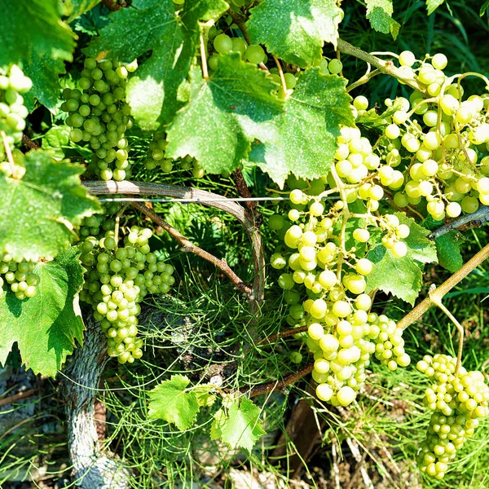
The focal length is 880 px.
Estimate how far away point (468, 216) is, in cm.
80.3
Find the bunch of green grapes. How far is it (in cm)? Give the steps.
Pixel: (340, 269)
Edges: (342, 129), (342, 403)
Size in the image = 403 - 129 = 274 px
True size ~ 23.7 cm
Depth = focal length * true size / size in the image = 880 * 23.7 / 274 = 76.1 cm
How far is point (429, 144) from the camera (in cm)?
75.6
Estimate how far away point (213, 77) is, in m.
0.679
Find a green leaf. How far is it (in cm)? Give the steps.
Pixel: (306, 129)
Edges: (273, 179), (339, 77)
Size in the image = sqrt((339 - 273)**2 + (179 - 77)**2) = 121 px
True size ~ 10.1 cm
Depth = focal length * true size / size in the image = 880 * 10.1 / 121 = 73.5 cm
